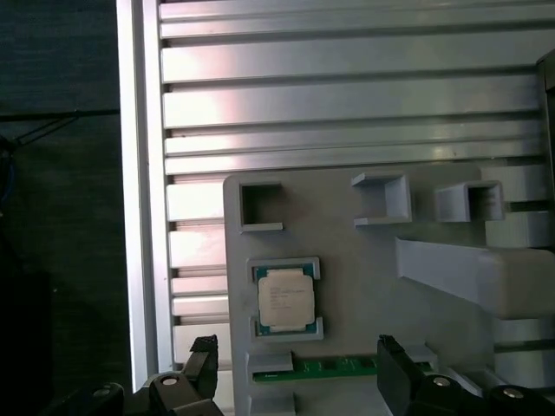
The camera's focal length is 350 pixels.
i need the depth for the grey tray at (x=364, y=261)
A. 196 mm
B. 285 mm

B.

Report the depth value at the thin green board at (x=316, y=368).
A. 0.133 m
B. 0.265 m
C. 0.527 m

B.

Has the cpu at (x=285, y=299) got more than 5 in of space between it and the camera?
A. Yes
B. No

A.

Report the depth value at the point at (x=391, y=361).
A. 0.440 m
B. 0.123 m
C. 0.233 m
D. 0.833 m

B.

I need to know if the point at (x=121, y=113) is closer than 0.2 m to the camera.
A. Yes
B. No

B.

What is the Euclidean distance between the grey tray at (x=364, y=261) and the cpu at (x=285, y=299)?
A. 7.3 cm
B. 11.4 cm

A.

